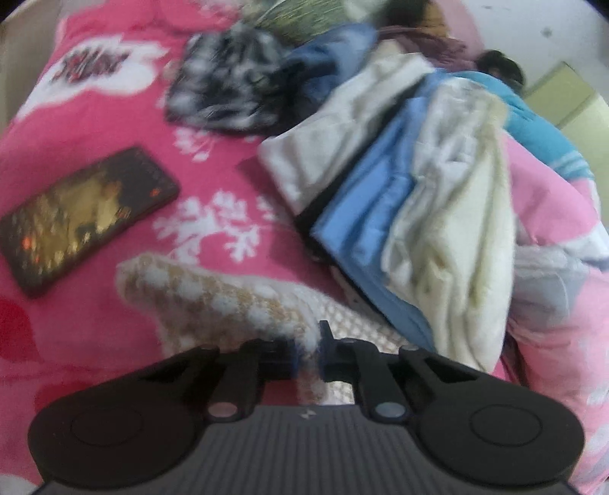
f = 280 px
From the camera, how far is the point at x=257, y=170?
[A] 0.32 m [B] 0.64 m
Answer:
A
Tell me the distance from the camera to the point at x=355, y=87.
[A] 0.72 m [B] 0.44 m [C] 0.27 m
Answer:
C
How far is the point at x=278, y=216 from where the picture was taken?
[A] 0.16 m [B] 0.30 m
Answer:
B
